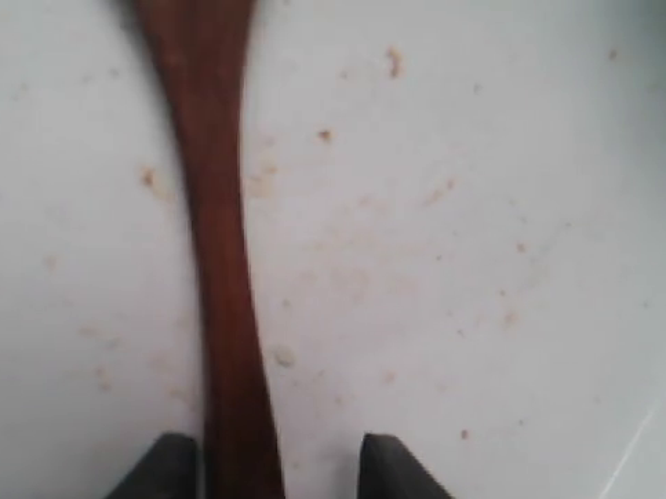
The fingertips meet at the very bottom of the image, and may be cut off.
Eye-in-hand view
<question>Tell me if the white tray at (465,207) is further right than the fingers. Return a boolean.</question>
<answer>true</answer>
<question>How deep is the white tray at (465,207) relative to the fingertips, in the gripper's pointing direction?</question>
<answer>1.1 inches</answer>
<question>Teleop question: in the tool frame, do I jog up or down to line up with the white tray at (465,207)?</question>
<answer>up</answer>
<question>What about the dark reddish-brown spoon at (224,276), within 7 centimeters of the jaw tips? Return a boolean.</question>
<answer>true</answer>
